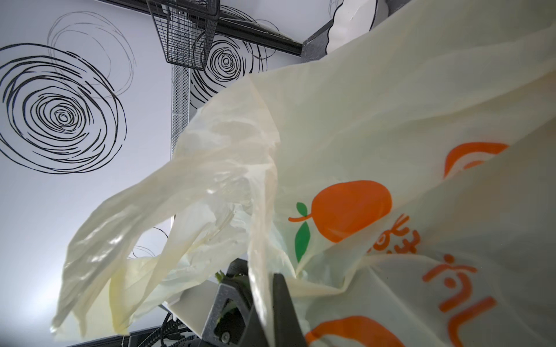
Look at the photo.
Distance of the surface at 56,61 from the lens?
about 51.2 cm
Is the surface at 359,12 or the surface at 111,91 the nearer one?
the surface at 359,12
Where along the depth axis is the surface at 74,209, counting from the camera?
about 58.4 cm
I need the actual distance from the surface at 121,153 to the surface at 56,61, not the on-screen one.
about 26.2 cm
